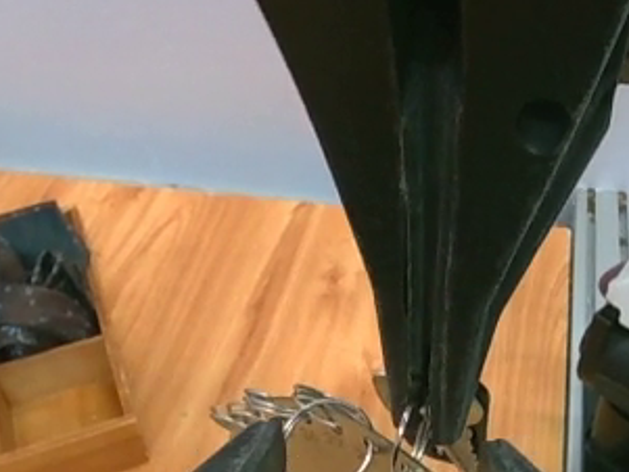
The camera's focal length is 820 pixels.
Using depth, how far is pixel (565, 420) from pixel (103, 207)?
The Euclidean distance from pixel (565, 420) to pixel (103, 207) measures 48.1 cm.
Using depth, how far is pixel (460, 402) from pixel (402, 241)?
The Euclidean distance from pixel (460, 402) to pixel (402, 241) measures 4.0 cm.
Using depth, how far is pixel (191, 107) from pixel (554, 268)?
The Euclidean distance from pixel (191, 107) to pixel (554, 268) measures 38.7 cm.
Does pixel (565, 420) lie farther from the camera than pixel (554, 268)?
No.
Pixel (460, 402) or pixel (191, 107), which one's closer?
Comparing how far pixel (191, 107) and pixel (460, 402) are from the camera, the nearer is pixel (460, 402).
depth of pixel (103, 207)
Seen from the camera, pixel (103, 207) lies at a depth of 81.6 cm.
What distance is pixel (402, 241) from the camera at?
The estimated depth of pixel (402, 241) from the camera is 13.7 cm.
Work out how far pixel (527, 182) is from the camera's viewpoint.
The distance from the camera to pixel (527, 182) is 12.1 cm.
